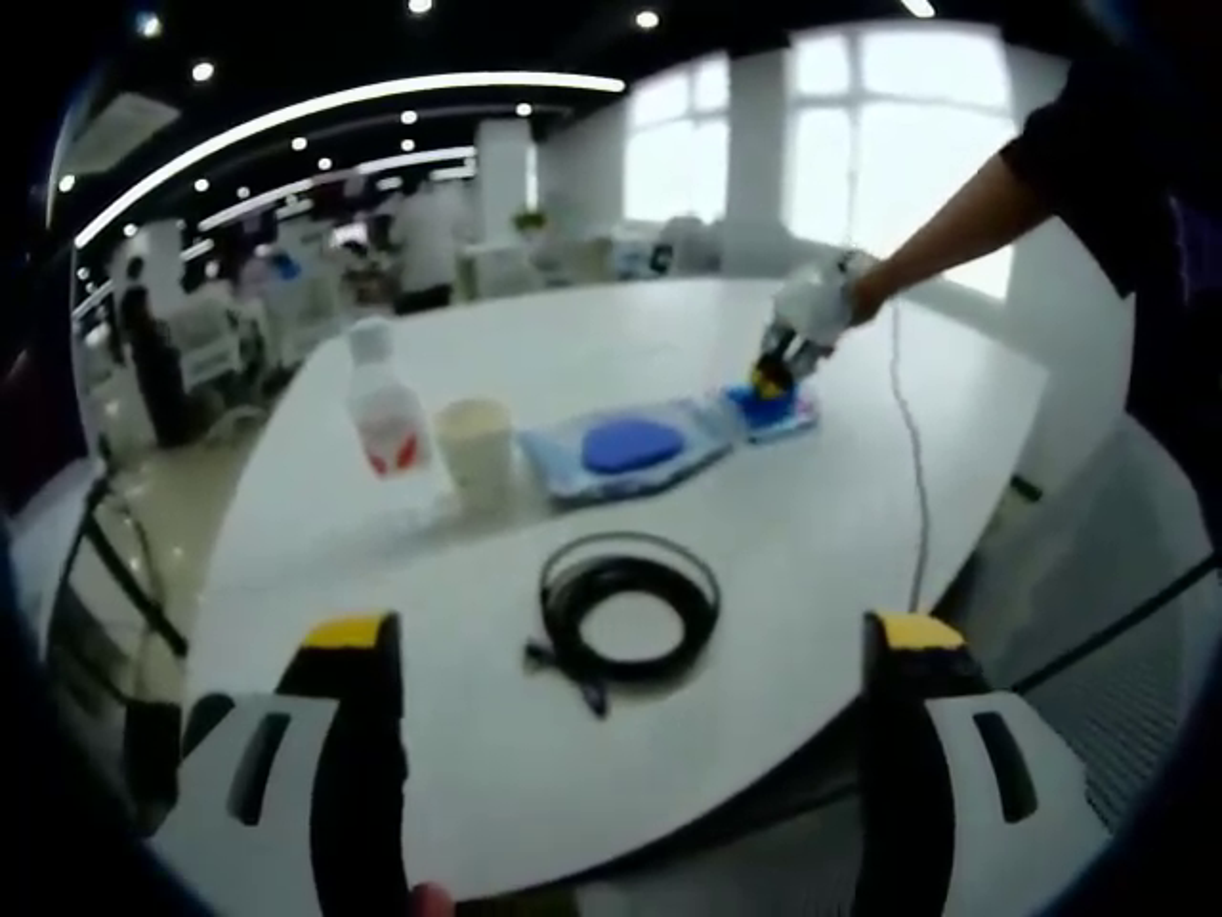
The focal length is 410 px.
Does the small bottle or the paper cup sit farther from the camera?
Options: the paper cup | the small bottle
the paper cup

